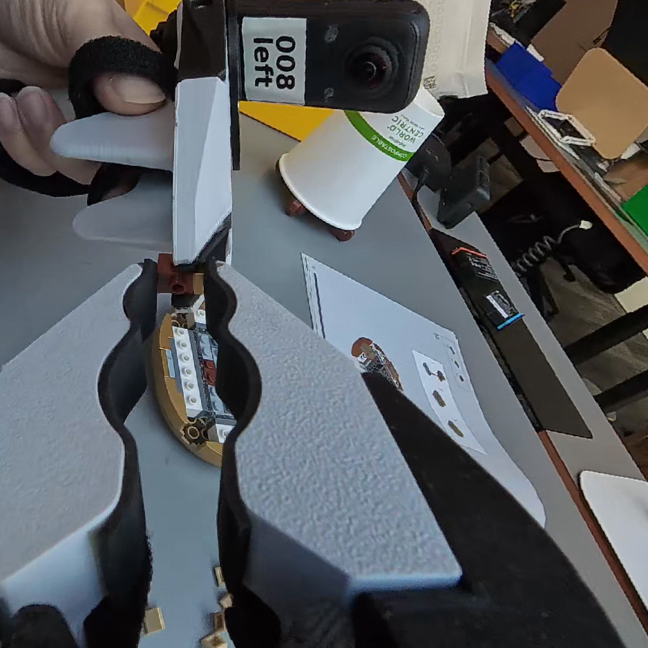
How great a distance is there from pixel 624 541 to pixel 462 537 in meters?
0.526

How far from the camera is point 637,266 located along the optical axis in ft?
6.189

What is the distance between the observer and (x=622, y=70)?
207.0 centimetres

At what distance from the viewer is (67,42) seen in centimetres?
19.1

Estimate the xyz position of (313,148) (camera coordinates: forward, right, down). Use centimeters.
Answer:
(46.3, -1.5, -14.6)

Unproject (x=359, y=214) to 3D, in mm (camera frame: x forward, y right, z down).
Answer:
(490, 21, -96)

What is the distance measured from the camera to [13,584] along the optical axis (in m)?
0.057

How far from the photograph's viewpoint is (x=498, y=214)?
8.211 feet

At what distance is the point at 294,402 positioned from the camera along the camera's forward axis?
0.091 m

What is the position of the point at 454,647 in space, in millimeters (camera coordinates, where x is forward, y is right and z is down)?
(63, 12, 33)

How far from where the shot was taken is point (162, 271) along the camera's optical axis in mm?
141

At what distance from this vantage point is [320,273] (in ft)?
1.508

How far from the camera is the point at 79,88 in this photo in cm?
17.1
